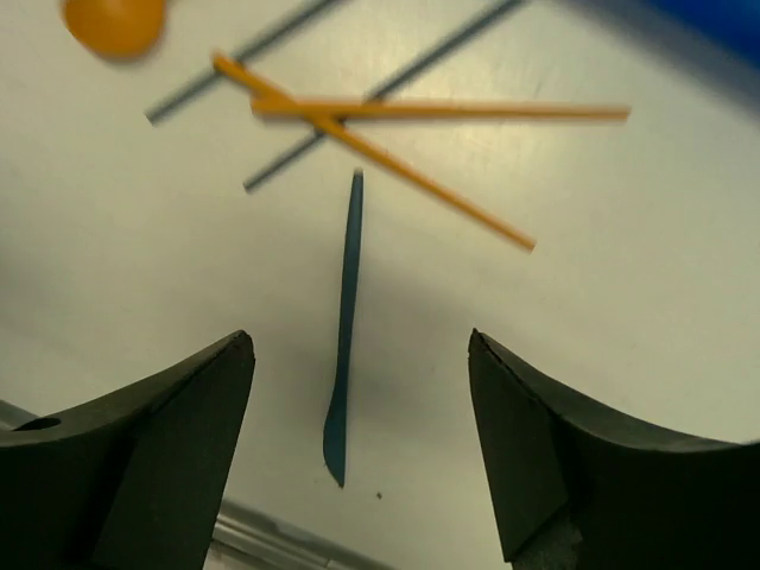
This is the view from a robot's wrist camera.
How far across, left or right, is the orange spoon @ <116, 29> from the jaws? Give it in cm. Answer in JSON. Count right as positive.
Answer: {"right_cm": -12.0}
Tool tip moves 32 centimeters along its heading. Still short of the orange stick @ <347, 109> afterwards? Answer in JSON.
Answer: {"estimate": false}
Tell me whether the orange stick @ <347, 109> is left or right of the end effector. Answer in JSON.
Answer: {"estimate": "left"}
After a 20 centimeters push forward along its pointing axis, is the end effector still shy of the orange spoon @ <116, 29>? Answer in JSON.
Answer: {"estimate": false}
